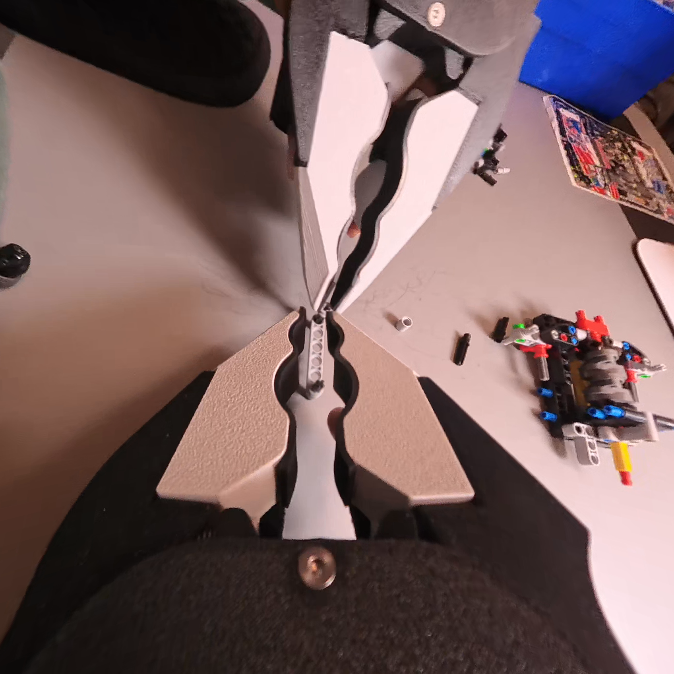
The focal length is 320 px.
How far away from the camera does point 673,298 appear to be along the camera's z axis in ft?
1.088

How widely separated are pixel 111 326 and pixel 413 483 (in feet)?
0.506

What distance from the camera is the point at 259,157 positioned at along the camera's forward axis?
0.227m

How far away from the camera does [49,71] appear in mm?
195

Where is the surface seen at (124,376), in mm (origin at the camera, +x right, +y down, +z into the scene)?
(-100, 18, 141)

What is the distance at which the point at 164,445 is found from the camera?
0.070 m

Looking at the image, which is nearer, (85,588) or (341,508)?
(85,588)

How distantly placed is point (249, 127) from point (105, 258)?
0.484ft

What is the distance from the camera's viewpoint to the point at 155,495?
0.060 m

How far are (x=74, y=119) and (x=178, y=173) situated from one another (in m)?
0.068

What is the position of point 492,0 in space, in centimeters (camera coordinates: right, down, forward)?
(5.1, -11.4, 11.4)

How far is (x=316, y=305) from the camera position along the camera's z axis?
6.19 inches

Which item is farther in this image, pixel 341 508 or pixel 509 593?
pixel 341 508

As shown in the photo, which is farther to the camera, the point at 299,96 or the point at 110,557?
the point at 299,96

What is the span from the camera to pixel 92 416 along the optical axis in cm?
13.1

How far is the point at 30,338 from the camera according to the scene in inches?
5.29

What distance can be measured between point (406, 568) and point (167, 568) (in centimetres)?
3.7
